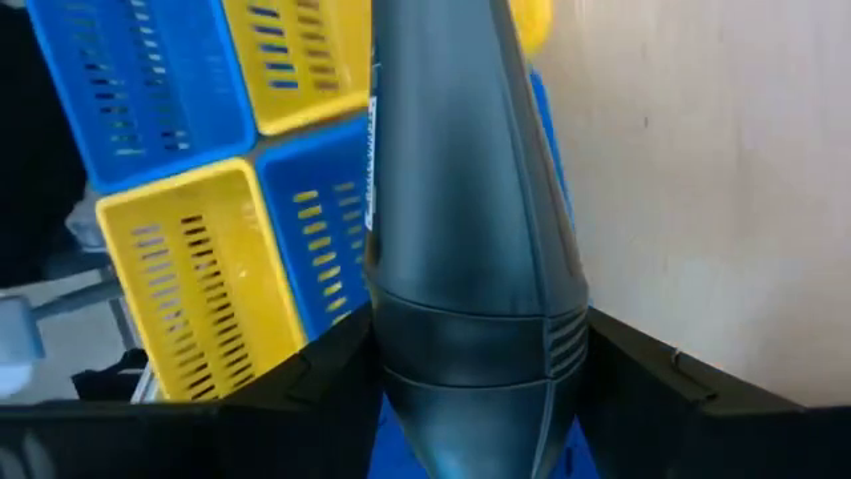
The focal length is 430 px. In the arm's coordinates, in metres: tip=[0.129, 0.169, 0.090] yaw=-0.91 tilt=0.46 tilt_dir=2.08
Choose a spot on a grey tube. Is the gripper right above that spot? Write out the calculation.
Grey tube: pixel (464, 253)
Where the gripper would land: (469, 315)
Offset right in the picture ≈ 0.010 m
Offset up in the picture ≈ 0.025 m
Picture right, in the arm's axes = (cos(yaw), sin(yaw)) = (cos(-0.91), sin(-0.91)) = (0.614, -0.790)
Picture up, in the arm's axes = (-sin(yaw), cos(yaw)) = (0.790, 0.614)
Move = offset right * picture right + offset up * picture up = 0.010 * (0.614, -0.790) + 0.025 * (0.790, 0.614) = (0.026, 0.007) m
Target = tip + move = (0.129, 0.169) + (0.026, 0.007) = (0.155, 0.176) m
Distance to move = sqrt(0.026^2 + 0.007^2) = 0.027 m
Lined up (within 0.02 m)? 0.027 >= 0.02, so no
